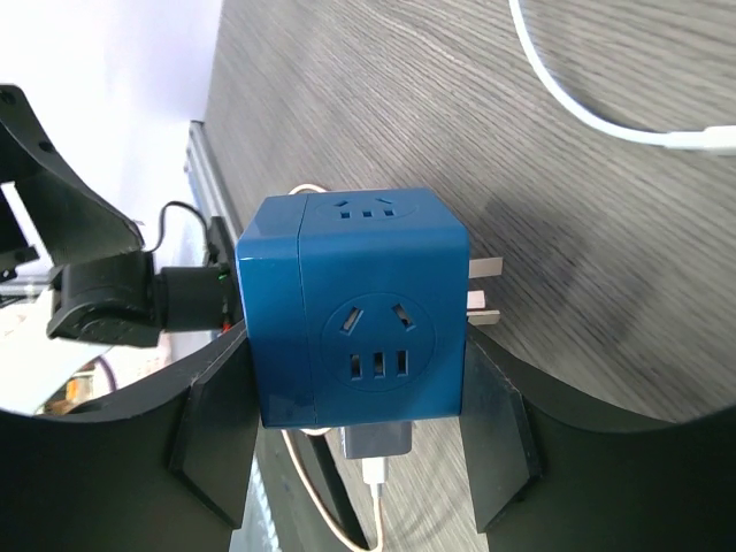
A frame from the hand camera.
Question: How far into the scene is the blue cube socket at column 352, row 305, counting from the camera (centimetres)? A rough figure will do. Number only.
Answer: 12

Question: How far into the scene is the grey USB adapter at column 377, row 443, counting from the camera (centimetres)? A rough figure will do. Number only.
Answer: 15

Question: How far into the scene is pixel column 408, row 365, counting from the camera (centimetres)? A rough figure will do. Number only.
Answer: 12

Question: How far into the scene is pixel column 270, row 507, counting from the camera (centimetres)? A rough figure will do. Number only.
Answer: 36

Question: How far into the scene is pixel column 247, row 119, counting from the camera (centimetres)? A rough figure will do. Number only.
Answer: 42

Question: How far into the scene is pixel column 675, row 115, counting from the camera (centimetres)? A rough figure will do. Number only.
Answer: 12

